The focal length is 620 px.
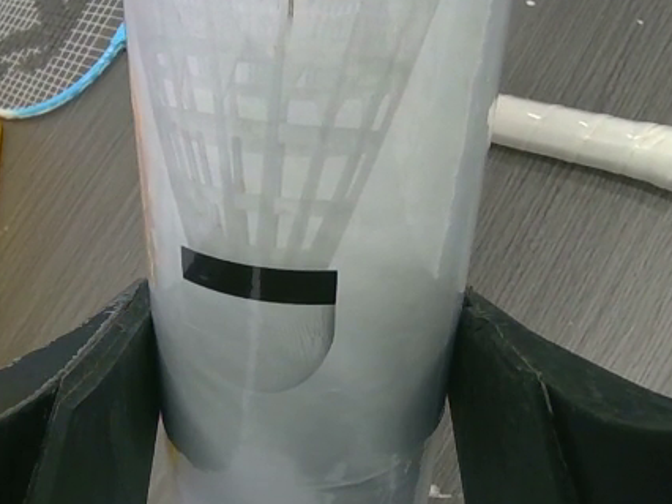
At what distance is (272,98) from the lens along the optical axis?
83 mm

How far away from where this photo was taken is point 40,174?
1.572 feet

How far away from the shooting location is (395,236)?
9.5 centimetres

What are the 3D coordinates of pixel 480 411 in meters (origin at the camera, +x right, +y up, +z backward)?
(0.026, -0.029, -0.114)

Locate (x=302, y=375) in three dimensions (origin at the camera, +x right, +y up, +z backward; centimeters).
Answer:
(-0.6, -2.0, -10.2)

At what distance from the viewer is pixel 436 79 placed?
8.7 cm

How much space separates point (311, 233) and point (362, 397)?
0.032m

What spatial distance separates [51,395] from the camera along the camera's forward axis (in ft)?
0.266

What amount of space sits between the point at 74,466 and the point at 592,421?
0.068m

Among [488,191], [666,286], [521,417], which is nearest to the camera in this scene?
[521,417]

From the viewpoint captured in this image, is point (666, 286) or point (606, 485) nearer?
point (606, 485)

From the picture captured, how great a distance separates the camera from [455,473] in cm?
30.1

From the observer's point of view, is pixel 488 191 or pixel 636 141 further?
pixel 488 191

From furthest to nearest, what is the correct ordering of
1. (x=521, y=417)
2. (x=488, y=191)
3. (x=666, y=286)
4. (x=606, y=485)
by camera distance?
(x=488, y=191) > (x=666, y=286) > (x=521, y=417) > (x=606, y=485)

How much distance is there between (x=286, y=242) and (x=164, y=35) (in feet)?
0.113

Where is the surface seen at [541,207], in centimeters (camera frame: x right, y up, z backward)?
(10.7, 2.3, -32.3)

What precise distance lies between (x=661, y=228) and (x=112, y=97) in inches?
15.41

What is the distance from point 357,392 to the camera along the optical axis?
10.5 cm

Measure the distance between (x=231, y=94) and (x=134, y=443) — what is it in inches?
2.72

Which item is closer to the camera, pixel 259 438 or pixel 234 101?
pixel 234 101

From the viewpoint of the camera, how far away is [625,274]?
29.9 centimetres

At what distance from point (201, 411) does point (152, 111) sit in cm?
5.4

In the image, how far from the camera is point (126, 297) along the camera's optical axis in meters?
0.130
